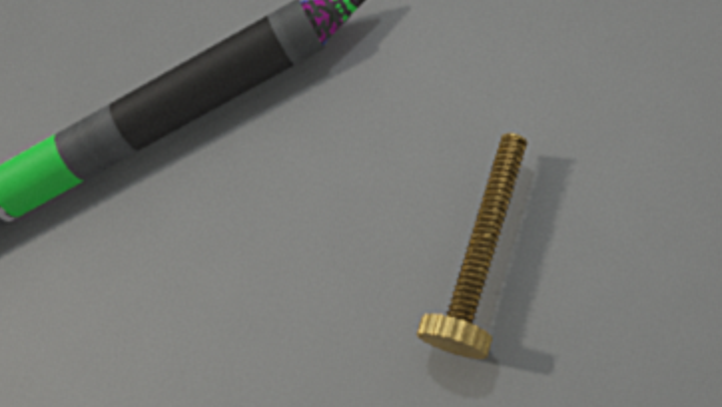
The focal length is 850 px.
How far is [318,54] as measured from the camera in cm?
14.5

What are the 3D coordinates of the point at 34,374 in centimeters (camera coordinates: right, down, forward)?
(-5.3, 2.8, 13.6)

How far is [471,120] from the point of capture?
130 mm

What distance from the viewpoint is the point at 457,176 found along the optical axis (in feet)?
0.416

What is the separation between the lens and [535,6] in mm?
135

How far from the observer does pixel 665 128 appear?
0.394ft

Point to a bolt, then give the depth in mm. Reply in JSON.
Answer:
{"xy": [491, 216], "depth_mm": 116}

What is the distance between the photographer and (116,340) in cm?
13.3

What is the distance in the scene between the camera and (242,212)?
136 millimetres

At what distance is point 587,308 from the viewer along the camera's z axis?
0.113m

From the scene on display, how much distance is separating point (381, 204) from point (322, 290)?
0.052 feet

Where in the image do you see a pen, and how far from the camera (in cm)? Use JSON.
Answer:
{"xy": [26, 180], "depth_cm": 14.3}

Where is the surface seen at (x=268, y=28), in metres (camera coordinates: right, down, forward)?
(-0.015, -0.028, 0.138)
